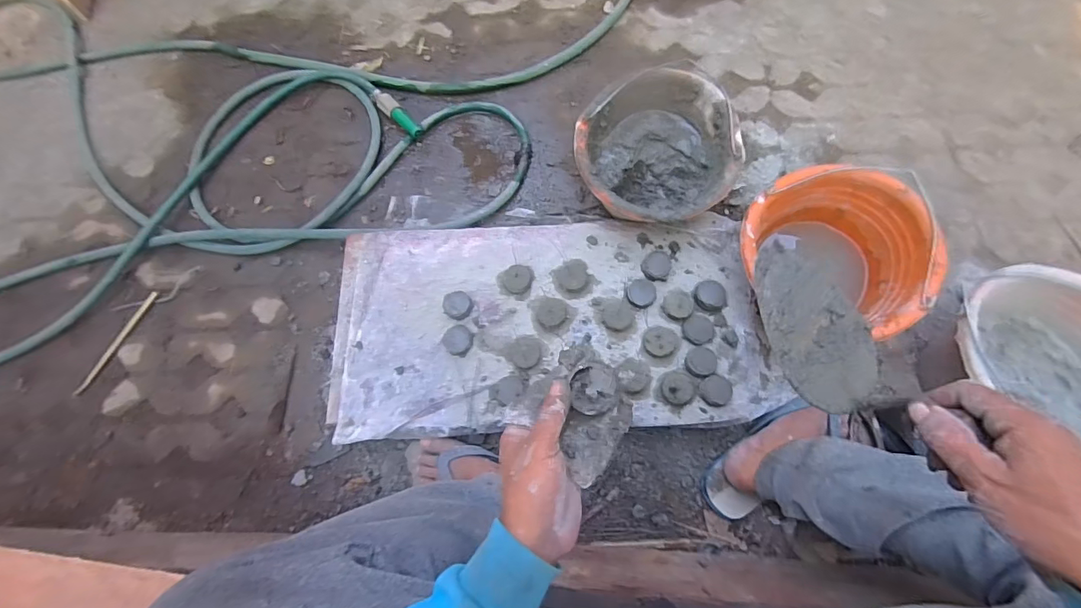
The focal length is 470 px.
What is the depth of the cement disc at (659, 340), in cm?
68.9
